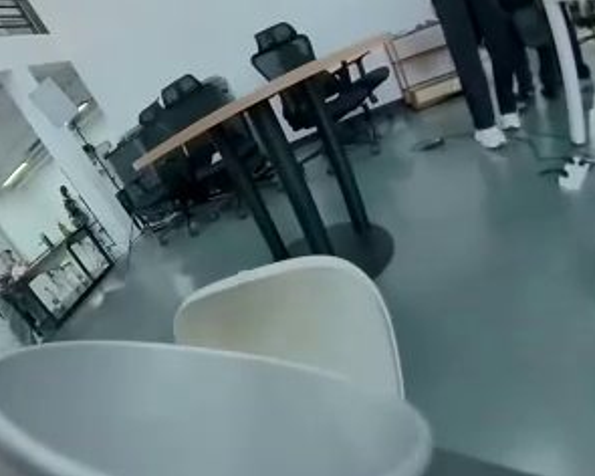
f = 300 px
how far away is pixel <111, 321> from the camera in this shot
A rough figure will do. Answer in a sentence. The distance from the camera to pixel <111, 321> is 65 in.
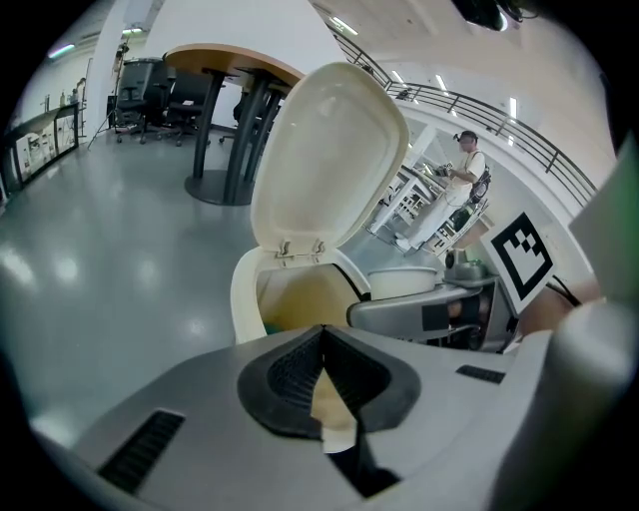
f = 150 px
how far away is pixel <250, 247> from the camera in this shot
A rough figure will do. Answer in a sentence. The distance from the camera to pixel <250, 247> is 27 in.
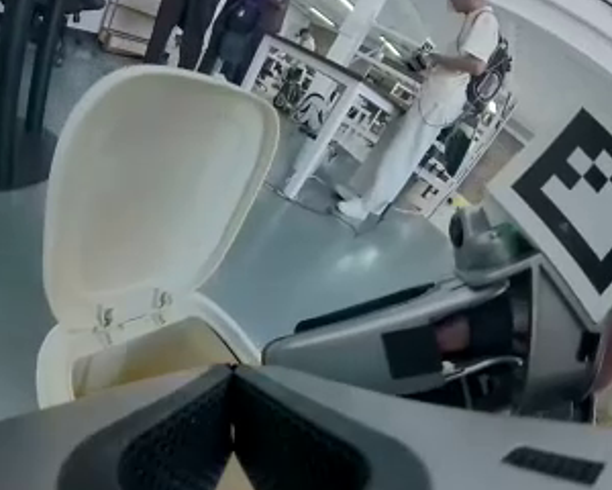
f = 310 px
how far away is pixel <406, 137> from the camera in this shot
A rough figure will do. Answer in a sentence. The distance from the camera to pixel <406, 137> is 71 in.
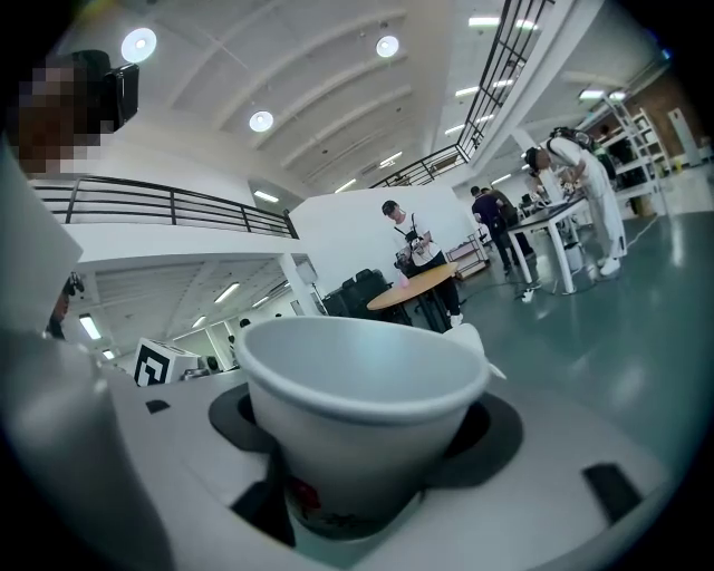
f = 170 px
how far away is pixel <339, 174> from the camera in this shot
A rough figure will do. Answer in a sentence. The distance from the camera to pixel <339, 174> is 269 in.
